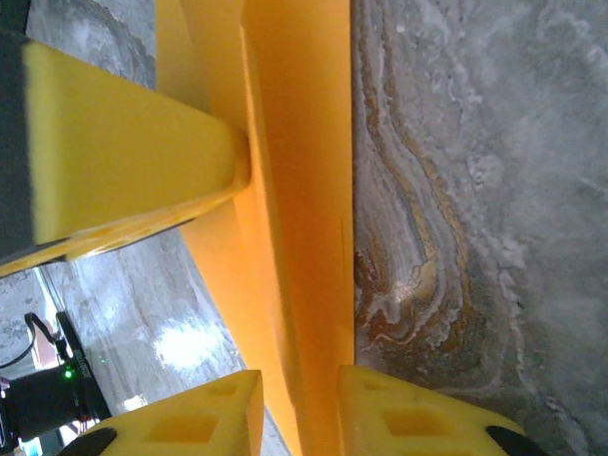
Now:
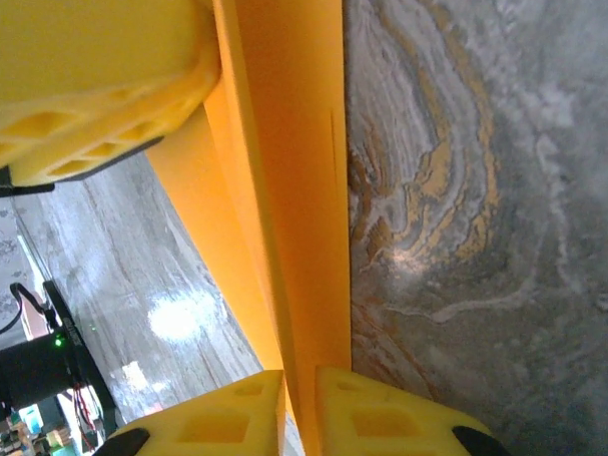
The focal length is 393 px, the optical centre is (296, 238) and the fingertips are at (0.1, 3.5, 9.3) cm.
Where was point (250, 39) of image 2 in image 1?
[278, 159]
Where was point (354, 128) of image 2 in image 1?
[359, 235]
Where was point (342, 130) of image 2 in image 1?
[350, 233]
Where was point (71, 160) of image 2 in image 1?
[115, 242]
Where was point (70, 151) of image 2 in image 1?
[117, 238]
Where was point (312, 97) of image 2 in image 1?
[325, 208]
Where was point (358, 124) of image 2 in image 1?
[362, 233]
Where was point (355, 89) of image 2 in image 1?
[360, 205]
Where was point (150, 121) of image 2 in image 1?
[189, 215]
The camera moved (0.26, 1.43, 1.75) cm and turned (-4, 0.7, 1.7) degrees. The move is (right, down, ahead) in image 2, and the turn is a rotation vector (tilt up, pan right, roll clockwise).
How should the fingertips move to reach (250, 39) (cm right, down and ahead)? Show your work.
In image 1: (278, 159)
Lens distortion: small
Corrected for the turn = (278, 159) rotated by (4, -0.7, -1.7) degrees = (270, 131)
Shift in y = 131 - 39 = 92 px
Pixels from centre = 131 - 238 = -107 px
Depth = (focal length · move down - pixels from centre · move ahead) / shift = (393 · 1.43 - (-107) · 1.75) / 92 = (561.99 - (-187.25)) / 92 = 749.24 / 92 = 8.1 cm
Right of the camera = (x - centre x) · depth / focal length = (250 - 296) · 8.1 / 393 = -0.9 cm
Down from the camera = (y - centre y) · depth / focal length = (39 - 238) · 8.1 / 393 = -4.1 cm
From the fingertips = (right, down, depth) - fingertips = (-0.9, -4.1, 8.1) - (0.1, 3.5, 9.3) = (-1.0, -7.6, -1.2) cm
Between the fingers? no
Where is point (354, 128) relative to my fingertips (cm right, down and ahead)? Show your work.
In image 1: (359, 235)
Lens distortion: small
Corrected for the turn = (359, 235) rotated by (4, -0.7, -1.7) degrees = (354, 206)
Shift in y = 206 - 128 = 78 px
Pixels from centre = 206 - 238 = -32 px
Depth = (focal length · move down - pixels from centre · move ahead) / shift = (393 · 1.43 - (-32) · 1.75) / 78 = (561.99 - (-56)) / 78 = 617.99 / 78 = 7.9 cm
Right of the camera = (x - centre x) · depth / focal length = (354 - 296) · 7.9 / 393 = 1.2 cm
Down from the camera = (y - centre y) · depth / focal length = (128 - 238) · 7.9 / 393 = -2.2 cm
From the fingertips = (right, down, depth) - fingertips = (1.2, -2.2, 7.9) - (0.1, 3.5, 9.3) = (1.1, -5.7, -1.4) cm
Between the fingers? no
